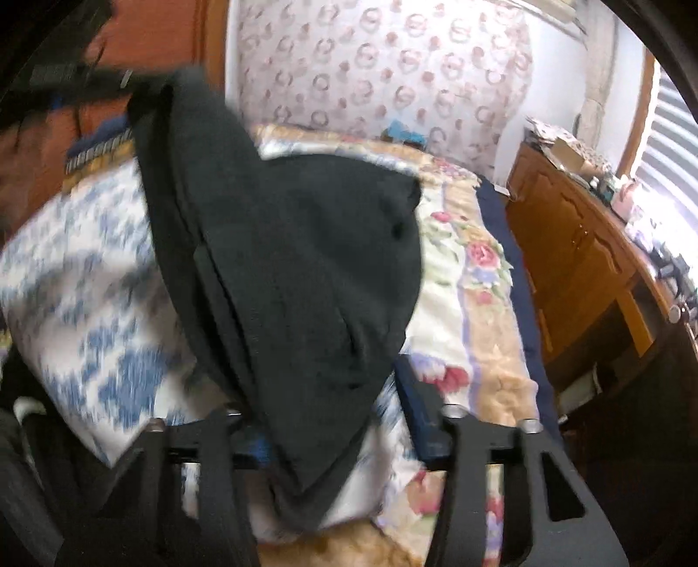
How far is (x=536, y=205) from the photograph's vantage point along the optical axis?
1271 mm

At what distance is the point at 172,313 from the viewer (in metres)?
0.158

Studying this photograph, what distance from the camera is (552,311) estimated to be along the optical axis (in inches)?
39.00

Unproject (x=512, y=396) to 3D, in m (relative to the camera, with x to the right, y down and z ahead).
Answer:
(0.313, 0.199, 0.390)

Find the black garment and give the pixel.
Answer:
[306,271]

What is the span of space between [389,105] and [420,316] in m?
1.818

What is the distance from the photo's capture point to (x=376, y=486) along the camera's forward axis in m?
0.109

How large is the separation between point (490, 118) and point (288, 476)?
2188mm

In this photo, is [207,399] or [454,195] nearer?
[207,399]

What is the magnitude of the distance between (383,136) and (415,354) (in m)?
1.812

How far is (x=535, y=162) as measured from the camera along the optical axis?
1307mm

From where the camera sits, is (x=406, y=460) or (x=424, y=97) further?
(x=424, y=97)

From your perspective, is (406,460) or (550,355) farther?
(550,355)

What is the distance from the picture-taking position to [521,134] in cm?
145.4

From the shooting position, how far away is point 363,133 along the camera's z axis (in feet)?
6.061

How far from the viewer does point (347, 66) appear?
58.28 inches

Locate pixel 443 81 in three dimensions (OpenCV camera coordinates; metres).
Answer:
(0.719, -1.470, 1.393)

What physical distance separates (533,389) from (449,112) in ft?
6.257
